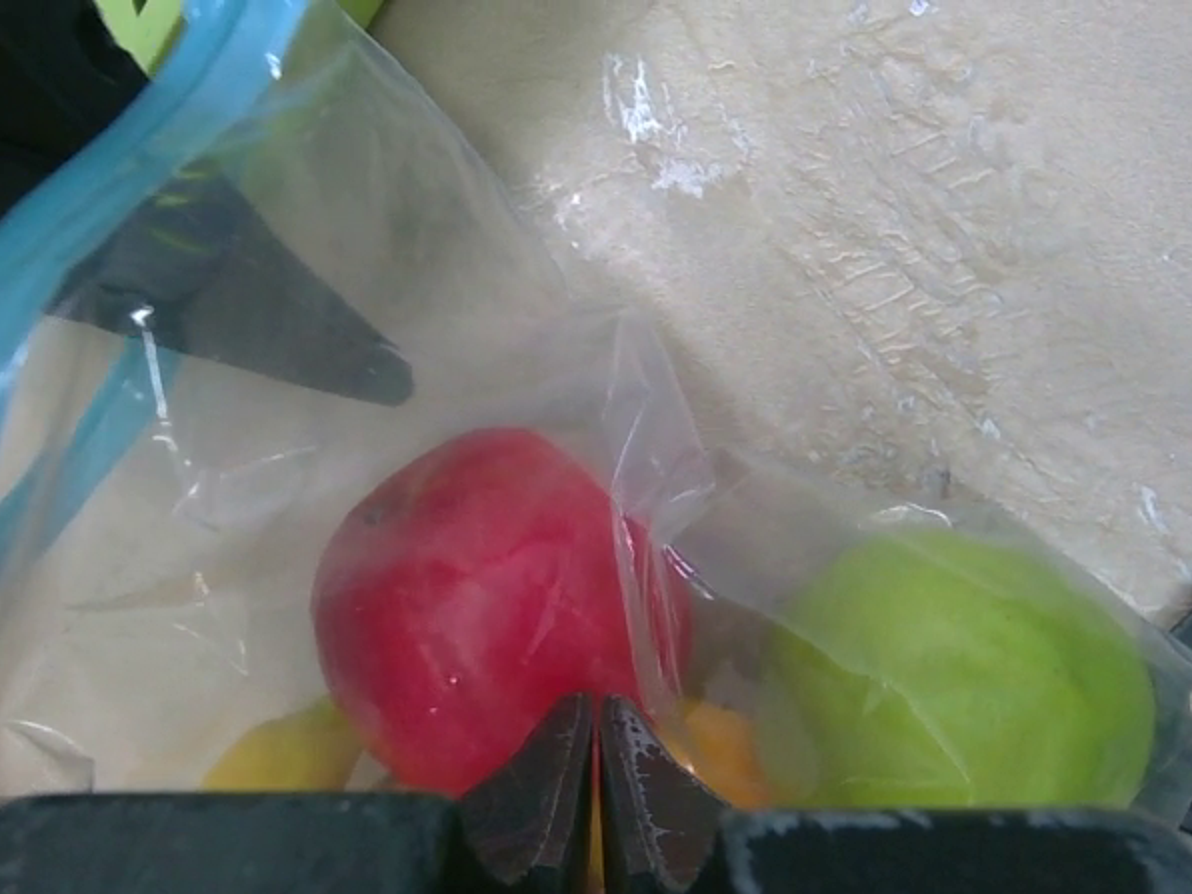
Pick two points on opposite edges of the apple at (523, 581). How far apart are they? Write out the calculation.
Physical size ≈ 6.5 cm
Edges: (329, 681), (635, 524)
Size in pixels = sqrt((635 - 329)^2 + (681 - 524)^2) = 344 px
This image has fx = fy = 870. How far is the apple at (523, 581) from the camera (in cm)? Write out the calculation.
Distance from the camera = focal length * physical size / size in pixels = 870 * 6.5 / 344 = 16.4 cm
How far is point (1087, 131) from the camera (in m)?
0.197
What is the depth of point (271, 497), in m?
0.255
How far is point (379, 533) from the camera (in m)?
0.164
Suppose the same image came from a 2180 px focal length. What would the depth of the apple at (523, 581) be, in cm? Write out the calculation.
Distance from the camera = focal length * physical size / size in pixels = 2180 * 6.5 / 344 = 41.2 cm
